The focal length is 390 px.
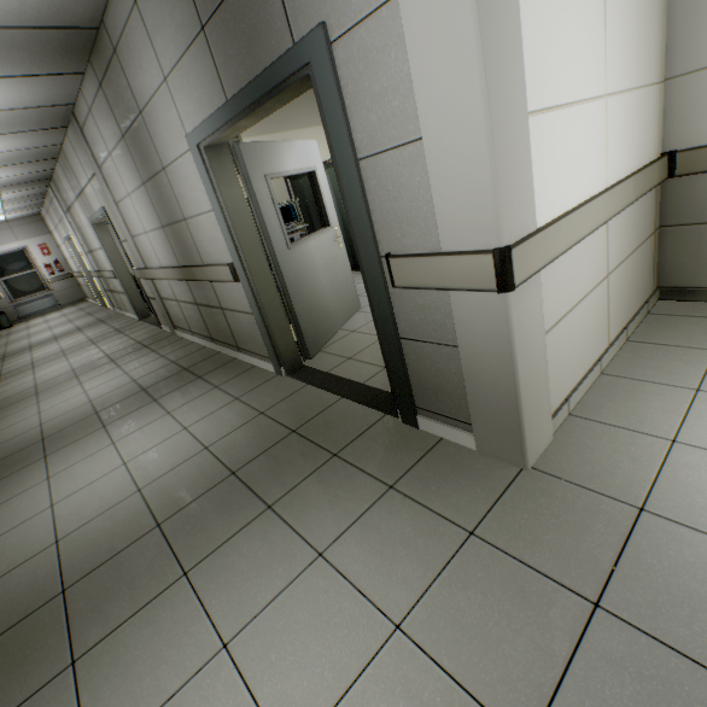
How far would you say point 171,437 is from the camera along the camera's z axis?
10.8 ft

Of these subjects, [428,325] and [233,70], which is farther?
[233,70]

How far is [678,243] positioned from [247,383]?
3863 millimetres

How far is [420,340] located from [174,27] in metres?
2.64

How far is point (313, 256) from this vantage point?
13.3 feet

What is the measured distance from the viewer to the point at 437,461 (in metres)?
2.21

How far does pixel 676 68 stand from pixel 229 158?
3.23 metres

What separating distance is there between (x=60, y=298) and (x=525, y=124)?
693 inches

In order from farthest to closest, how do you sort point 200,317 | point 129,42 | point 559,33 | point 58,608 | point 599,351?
point 200,317 → point 129,42 → point 599,351 → point 58,608 → point 559,33

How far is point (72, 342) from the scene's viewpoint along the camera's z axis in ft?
26.8

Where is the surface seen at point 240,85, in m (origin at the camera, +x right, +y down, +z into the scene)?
(-0.68, -1.62, 2.27)

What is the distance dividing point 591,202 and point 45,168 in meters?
9.62

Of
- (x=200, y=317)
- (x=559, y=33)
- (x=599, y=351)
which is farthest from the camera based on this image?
(x=200, y=317)

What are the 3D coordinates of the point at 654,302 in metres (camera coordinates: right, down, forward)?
(2.47, -0.43, 3.14)

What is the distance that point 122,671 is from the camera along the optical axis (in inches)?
63.7

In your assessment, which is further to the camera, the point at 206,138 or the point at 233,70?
the point at 206,138

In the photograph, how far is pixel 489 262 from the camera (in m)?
1.56

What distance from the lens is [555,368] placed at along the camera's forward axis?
209 cm

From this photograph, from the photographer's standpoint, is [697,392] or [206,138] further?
[206,138]

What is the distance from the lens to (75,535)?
97.2 inches

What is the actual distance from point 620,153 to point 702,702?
99.8 inches

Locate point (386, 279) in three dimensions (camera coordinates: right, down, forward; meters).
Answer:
(0.18, -0.41, 2.12)

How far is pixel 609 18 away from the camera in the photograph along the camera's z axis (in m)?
1.90
